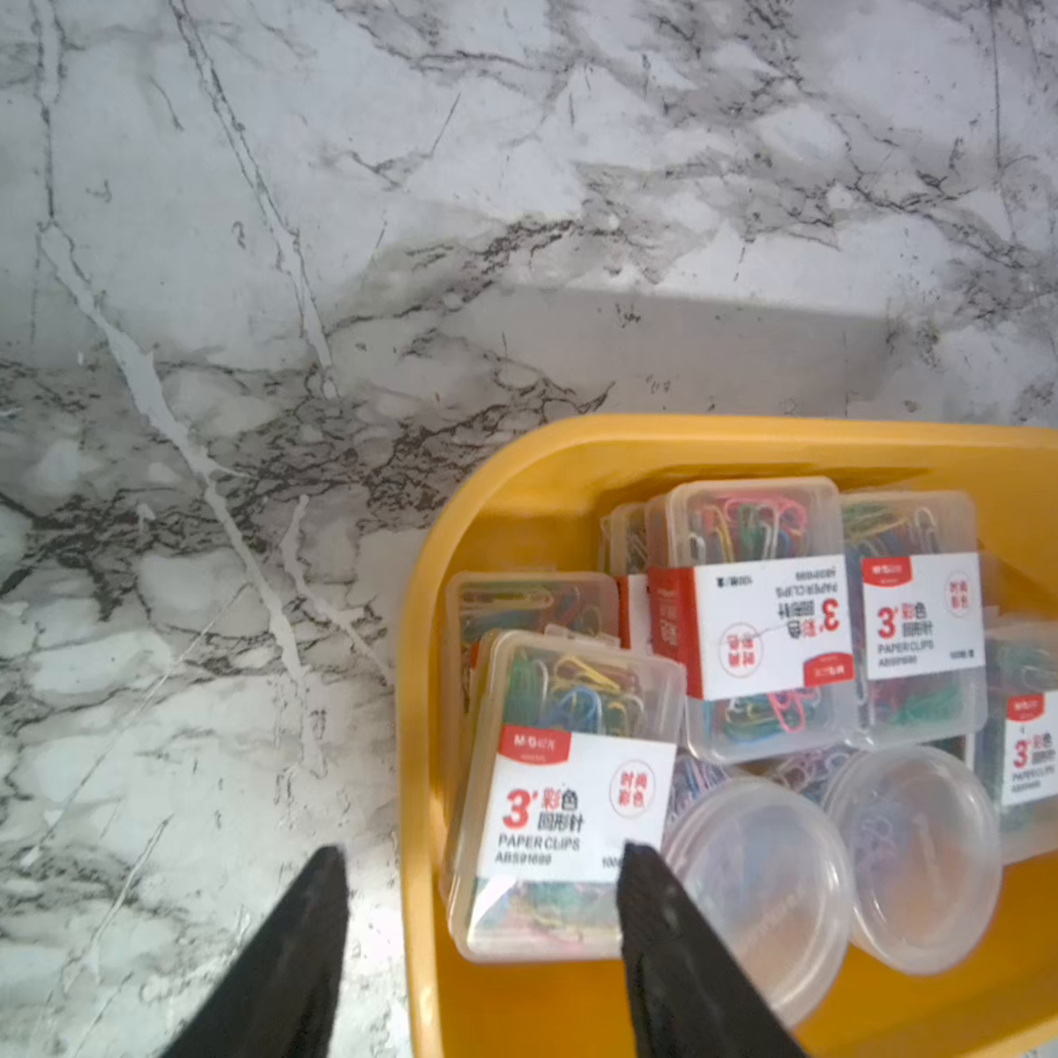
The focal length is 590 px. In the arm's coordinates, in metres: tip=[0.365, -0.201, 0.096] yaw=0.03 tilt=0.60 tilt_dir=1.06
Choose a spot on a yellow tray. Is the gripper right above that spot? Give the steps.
Yellow tray: pixel (1053, 964)
Going straight down, the gripper lands at: (441, 820)
Error right in the picture ≈ 0.196 m
Error up in the picture ≈ -0.070 m
Picture right, in the arm's axes = (cos(yaw), sin(yaw)) = (cos(0.03), sin(0.03)) = (1.000, 0.030)
Picture up, in the arm's axes = (-sin(yaw), cos(yaw)) = (-0.030, 1.000)
Move = error right × picture right + error up × picture up = 0.196 × (1.000, 0.030) + (-0.070) × (-0.030, 1.000) = (0.198, -0.064) m
New position = tip + move = (0.365, -0.201) + (0.198, -0.064) = (0.563, -0.265) m
Length of the move = √(0.198² + (-0.064)²) = 0.208 m
Lined up (within 0.02 m)? 0.208 ≥ 0.02, so no
